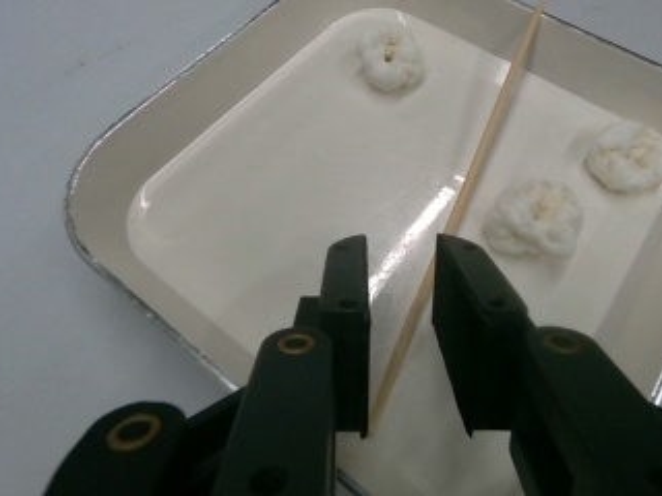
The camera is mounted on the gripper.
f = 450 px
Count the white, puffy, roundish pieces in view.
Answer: Three pieces
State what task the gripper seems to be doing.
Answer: The gripper seems to be reaching to pick up a thin wooden stick from a tray.
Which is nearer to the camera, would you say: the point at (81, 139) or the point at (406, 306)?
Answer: point at (406, 306)
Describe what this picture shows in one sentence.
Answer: A black two-fingered gripper is positioned over a cream tray holding a thin wooden stick and some white, puffy lumps, on a pale surface.
